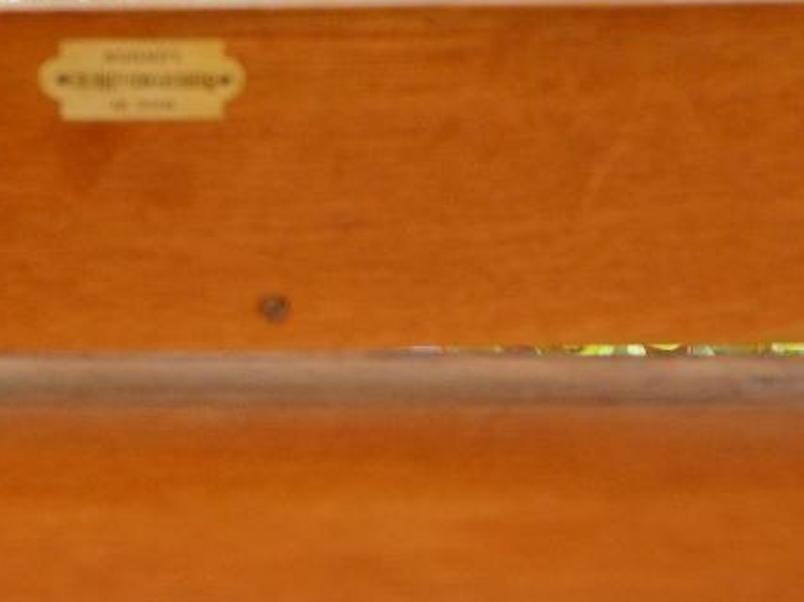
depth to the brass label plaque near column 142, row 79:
73.3 centimeters
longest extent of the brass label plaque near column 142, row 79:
8.4 centimeters
